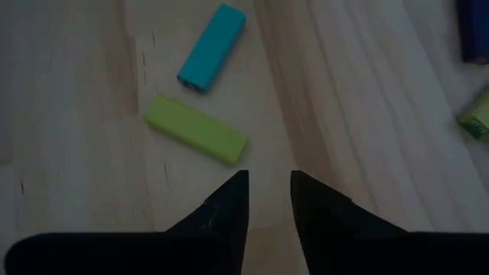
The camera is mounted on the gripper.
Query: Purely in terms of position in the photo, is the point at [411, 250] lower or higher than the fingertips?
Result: Lower
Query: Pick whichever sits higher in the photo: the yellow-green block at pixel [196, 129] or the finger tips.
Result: The yellow-green block at pixel [196, 129]
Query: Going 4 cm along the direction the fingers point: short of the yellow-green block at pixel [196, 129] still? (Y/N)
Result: Y
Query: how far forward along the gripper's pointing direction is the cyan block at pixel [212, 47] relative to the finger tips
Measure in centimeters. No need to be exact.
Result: About 11 cm
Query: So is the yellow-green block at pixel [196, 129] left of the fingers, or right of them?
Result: Left
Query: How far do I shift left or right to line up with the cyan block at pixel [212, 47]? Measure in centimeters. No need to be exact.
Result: Left: 4 cm
